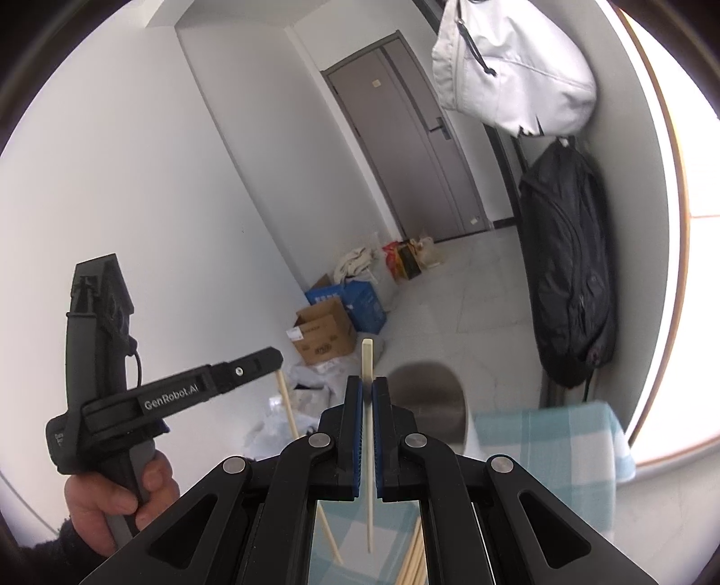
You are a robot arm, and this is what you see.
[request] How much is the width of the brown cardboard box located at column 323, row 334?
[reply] Approximately 0.29m
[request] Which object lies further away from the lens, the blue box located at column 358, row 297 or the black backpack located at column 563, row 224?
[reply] The blue box
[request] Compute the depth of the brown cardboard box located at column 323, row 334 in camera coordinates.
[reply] Approximately 1.25m
